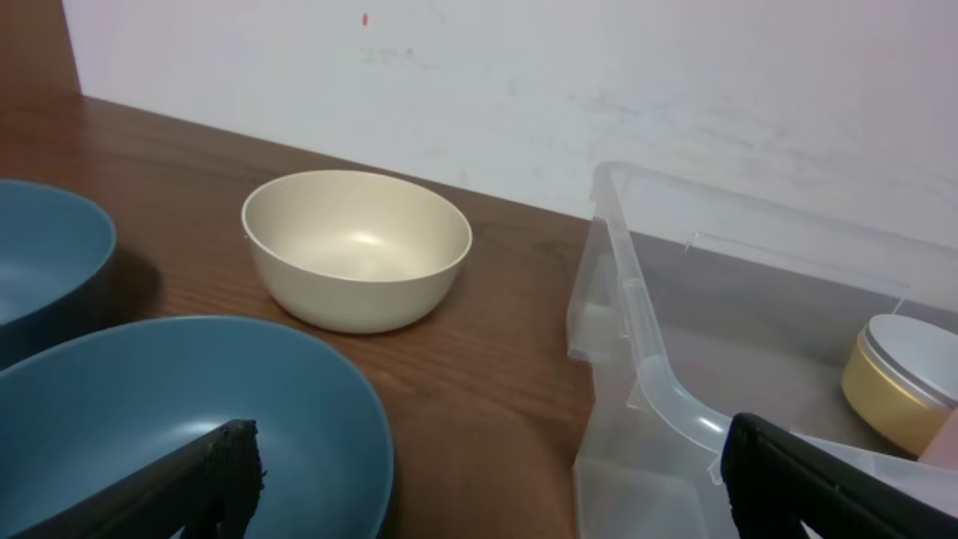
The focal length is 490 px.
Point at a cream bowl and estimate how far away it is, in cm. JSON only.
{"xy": [361, 240], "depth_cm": 43.8}
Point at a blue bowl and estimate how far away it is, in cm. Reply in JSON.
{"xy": [117, 396], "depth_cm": 24.1}
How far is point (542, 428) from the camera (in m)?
0.317
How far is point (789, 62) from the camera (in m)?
0.498
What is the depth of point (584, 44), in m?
0.511
